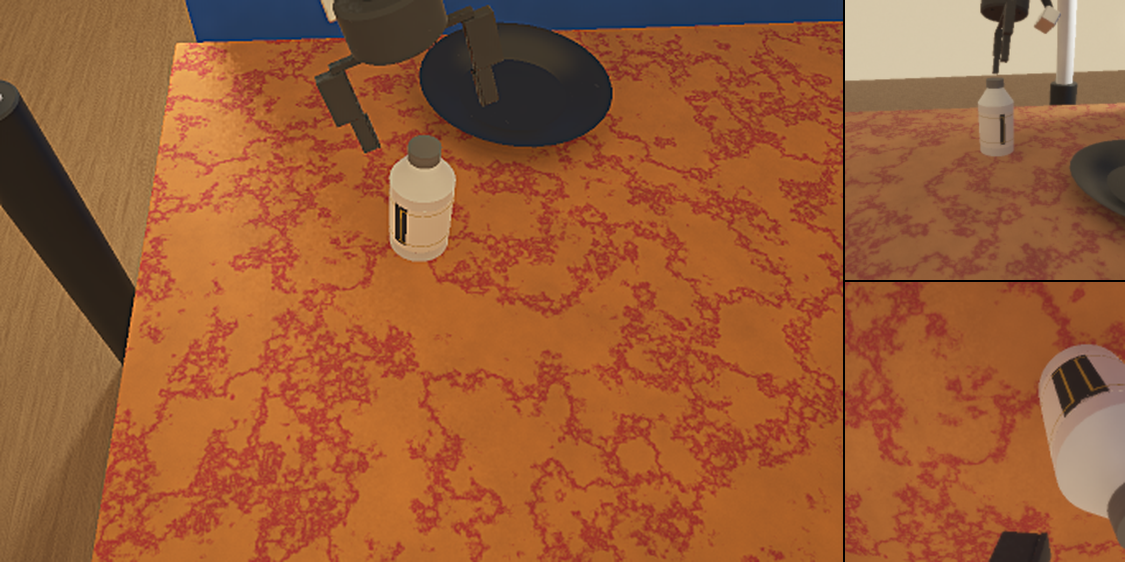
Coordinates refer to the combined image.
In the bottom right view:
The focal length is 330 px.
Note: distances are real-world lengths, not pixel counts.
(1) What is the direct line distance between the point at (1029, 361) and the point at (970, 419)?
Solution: approx 0.06 m
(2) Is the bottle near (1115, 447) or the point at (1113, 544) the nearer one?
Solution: The bottle near (1115, 447) is in front.
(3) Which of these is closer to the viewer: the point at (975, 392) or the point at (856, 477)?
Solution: Closer: the point at (975, 392)
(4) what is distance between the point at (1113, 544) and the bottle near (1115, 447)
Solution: I get 0.22 m.
